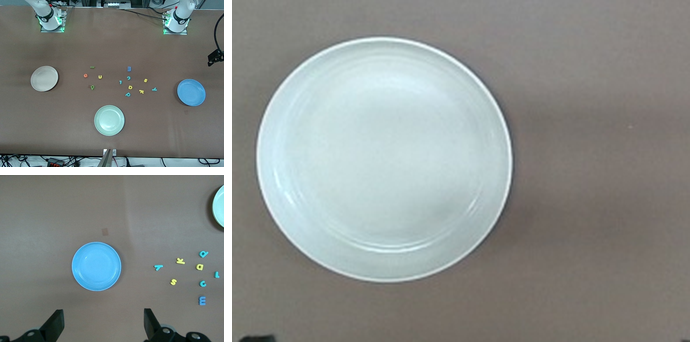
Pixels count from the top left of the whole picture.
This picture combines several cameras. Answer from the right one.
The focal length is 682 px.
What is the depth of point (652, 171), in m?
0.566
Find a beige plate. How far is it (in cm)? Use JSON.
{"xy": [387, 158], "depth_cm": 54.9}
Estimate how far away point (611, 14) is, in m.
0.543
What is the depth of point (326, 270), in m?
0.567
